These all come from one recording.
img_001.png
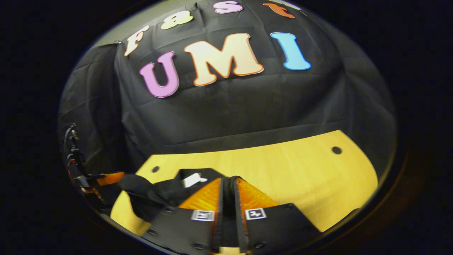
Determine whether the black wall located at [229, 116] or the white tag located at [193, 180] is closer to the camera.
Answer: the white tag
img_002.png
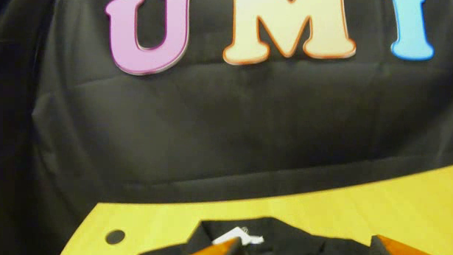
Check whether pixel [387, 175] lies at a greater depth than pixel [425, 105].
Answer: yes
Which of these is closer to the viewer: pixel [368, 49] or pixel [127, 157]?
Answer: pixel [368, 49]
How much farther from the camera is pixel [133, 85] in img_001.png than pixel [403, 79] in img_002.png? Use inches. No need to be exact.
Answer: 4 inches
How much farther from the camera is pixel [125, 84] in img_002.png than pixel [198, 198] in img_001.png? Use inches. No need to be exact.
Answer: 21 inches
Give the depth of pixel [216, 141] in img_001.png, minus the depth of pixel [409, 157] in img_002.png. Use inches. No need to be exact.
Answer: 9 inches
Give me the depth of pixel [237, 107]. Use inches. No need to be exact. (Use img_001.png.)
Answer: 24 inches
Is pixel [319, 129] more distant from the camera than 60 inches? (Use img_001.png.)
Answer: no
